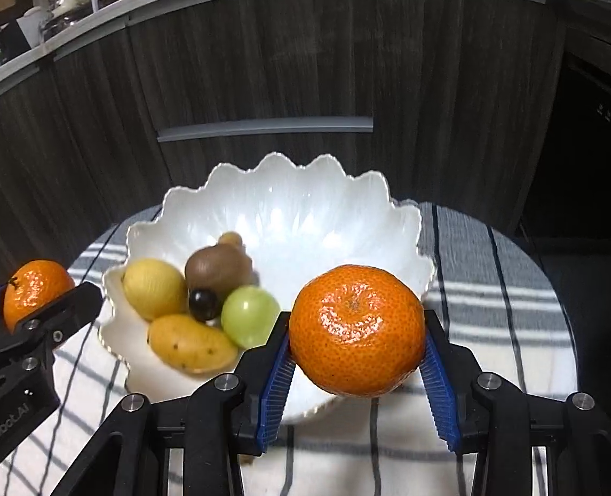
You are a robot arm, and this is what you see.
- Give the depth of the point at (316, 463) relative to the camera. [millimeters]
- 200 millimeters
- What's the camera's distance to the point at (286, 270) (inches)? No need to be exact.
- 13 inches
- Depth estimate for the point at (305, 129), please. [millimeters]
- 733 millimeters
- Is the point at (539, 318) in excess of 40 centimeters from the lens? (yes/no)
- no
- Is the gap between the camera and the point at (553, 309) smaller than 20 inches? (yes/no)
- yes
